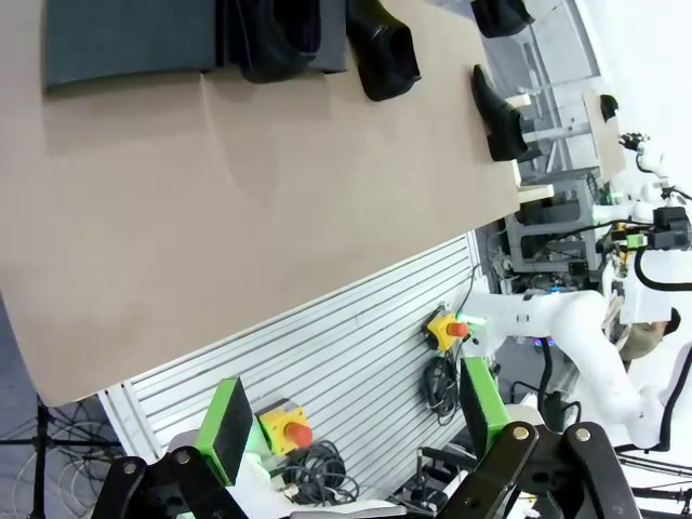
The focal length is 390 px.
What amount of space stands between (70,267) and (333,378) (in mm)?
565

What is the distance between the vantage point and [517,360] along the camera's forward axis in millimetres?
2862

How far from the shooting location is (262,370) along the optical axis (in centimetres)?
68.9

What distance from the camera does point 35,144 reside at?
0.335 meters

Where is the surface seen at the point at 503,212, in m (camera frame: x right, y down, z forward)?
(0.424, -0.146, 1.020)

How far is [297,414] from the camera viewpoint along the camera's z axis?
0.671m

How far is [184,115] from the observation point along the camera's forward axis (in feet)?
1.520

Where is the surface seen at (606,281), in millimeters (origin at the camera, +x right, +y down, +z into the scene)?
(1709, 107, 2231)

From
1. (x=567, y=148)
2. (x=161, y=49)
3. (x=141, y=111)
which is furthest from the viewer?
(x=567, y=148)

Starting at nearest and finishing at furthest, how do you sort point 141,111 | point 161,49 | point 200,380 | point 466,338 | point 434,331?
point 161,49
point 141,111
point 200,380
point 434,331
point 466,338

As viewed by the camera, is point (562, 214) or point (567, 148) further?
point (567, 148)

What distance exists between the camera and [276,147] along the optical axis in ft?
1.833

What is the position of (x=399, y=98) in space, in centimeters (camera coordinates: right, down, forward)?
(10.2, -33.8, 74.4)

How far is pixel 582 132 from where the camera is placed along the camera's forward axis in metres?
2.223

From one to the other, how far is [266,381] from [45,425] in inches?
26.03

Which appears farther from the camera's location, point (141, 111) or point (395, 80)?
point (395, 80)

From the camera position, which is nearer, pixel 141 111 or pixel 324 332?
pixel 141 111

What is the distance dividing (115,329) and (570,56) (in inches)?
172.89

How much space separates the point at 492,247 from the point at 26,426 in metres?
2.820

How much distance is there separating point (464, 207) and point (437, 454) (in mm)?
562

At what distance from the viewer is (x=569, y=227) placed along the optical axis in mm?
2360

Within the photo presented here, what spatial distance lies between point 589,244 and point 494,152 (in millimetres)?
1765

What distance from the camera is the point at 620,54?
2.762 metres
